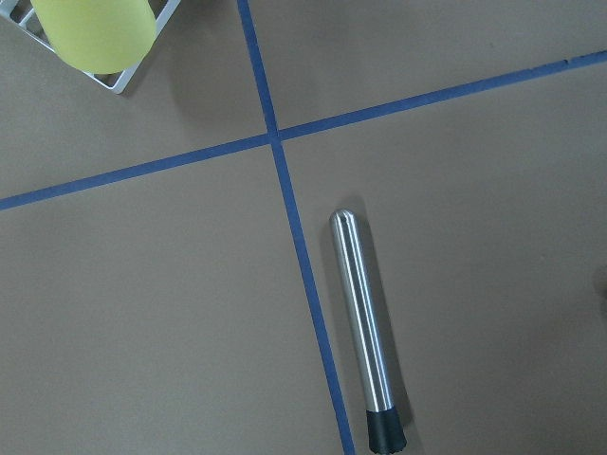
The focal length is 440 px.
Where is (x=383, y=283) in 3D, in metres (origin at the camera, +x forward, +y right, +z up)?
(0.394, 0.071, -0.048)

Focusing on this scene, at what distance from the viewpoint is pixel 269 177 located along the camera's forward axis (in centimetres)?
39.6

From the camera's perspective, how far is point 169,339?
40.1cm

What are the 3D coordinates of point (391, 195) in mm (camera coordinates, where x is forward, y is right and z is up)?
(392, 78, 31)

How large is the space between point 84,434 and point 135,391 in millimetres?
63

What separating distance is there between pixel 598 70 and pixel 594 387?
279mm

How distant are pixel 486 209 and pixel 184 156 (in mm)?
273

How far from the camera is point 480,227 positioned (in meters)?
0.389

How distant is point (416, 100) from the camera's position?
15.37 inches

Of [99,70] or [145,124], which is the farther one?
[145,124]

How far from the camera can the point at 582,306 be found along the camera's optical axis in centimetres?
38.7

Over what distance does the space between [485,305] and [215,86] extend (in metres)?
0.309

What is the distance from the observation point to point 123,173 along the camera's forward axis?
15.79 inches

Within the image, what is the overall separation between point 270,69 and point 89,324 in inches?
11.20

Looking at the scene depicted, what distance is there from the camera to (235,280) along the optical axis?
1.308 feet

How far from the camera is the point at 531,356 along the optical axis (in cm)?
38.9

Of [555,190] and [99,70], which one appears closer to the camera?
[99,70]

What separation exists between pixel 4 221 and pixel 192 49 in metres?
0.234

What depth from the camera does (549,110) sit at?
1.265ft

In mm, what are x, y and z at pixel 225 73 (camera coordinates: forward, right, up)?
(396, -71, 141)

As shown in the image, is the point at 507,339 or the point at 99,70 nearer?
the point at 99,70
